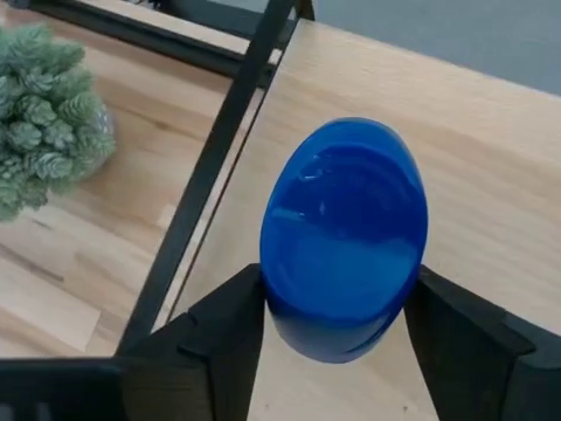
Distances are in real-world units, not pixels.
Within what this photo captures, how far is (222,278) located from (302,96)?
0.10 m

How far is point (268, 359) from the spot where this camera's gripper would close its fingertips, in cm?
9.3

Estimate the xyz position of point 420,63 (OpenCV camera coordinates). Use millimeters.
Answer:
(70, -74, 187)

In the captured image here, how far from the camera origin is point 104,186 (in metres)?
0.38

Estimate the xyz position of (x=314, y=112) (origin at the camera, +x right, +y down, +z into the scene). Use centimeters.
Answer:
(1.8, -5.0, 19.3)

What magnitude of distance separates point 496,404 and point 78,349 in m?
0.40

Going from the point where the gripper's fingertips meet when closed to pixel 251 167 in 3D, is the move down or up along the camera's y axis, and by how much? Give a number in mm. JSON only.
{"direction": "up", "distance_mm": 41}

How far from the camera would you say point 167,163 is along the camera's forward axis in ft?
1.22

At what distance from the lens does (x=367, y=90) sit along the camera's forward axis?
0.19 metres

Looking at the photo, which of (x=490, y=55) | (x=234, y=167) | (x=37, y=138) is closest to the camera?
(x=234, y=167)

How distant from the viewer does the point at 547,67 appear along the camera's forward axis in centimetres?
112.5

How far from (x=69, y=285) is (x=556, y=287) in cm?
39.7

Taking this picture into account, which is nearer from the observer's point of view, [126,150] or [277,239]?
[277,239]

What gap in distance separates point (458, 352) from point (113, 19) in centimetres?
42.9

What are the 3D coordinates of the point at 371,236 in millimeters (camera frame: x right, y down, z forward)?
(21, 6, 89)

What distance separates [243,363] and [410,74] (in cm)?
16.4

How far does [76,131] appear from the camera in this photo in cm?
30.8

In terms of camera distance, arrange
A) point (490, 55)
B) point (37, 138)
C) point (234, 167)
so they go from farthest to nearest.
point (490, 55) > point (37, 138) > point (234, 167)

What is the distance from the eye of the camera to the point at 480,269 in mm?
167

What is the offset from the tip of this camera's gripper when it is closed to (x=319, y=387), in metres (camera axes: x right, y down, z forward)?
(0.001, 0.063, 0.066)

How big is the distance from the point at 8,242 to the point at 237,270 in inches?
13.05

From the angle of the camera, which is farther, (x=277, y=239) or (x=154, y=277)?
(x=154, y=277)

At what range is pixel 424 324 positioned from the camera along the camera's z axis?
0.09 meters

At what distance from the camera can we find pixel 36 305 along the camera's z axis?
385 millimetres

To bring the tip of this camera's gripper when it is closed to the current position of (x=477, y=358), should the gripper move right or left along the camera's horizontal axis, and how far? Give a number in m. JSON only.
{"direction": "right", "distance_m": 0.019}

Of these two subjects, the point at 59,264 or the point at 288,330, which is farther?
the point at 59,264

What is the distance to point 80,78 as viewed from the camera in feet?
1.00
